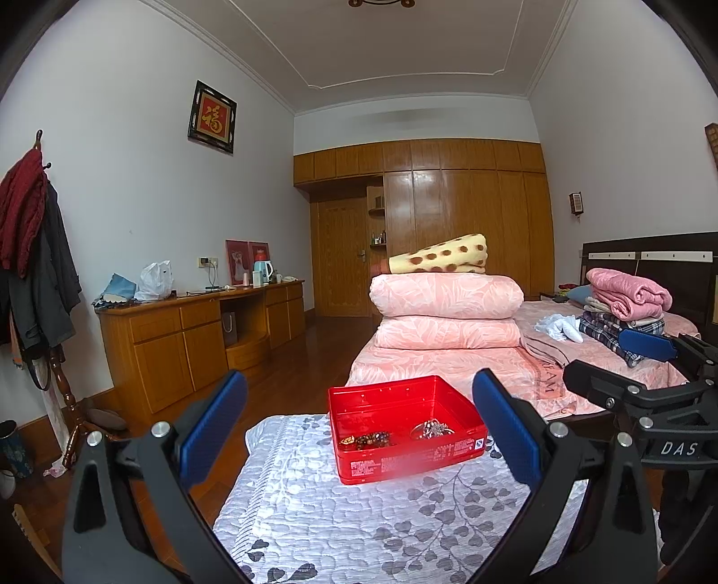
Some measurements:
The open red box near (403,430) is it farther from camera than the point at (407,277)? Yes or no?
no

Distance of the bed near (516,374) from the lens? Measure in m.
0.82 meters

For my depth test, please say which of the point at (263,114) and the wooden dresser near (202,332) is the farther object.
the point at (263,114)

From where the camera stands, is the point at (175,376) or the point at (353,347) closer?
the point at (175,376)

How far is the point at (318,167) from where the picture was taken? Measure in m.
3.66 meters

